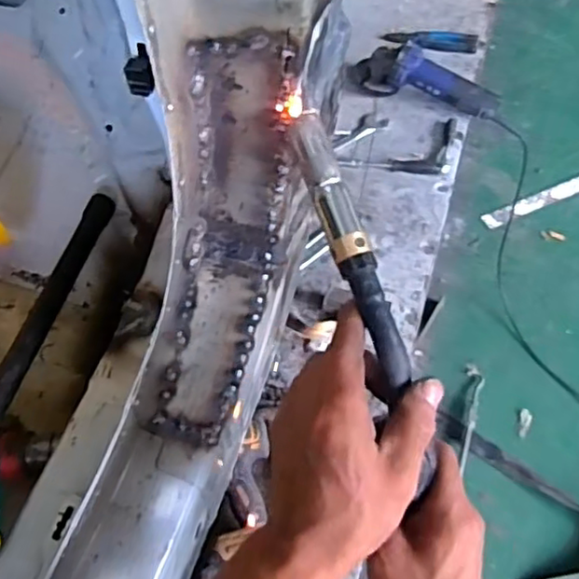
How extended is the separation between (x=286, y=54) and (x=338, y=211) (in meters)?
0.101

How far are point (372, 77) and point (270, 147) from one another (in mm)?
1026

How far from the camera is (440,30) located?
154.9 centimetres

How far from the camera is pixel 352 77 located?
1.407 metres

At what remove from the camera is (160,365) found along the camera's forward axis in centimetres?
48.8

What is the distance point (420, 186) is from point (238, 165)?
0.846 m

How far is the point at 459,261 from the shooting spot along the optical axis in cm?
182.8

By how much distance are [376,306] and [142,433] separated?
0.222 m

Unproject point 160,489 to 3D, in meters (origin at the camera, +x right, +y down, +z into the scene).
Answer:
(-0.101, 0.152, 0.475)

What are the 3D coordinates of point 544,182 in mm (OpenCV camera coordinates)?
(718, -315, 1984)

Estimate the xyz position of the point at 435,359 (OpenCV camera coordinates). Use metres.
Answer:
(0.350, 0.174, 1.674)

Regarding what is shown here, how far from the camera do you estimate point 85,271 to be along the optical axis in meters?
0.682

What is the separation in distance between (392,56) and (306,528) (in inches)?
45.92

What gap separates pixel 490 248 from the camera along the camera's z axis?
182.9cm

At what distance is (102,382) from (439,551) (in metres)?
0.281

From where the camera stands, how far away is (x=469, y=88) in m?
1.309

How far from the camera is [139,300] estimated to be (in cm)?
55.8

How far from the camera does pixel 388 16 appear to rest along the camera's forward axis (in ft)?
5.149
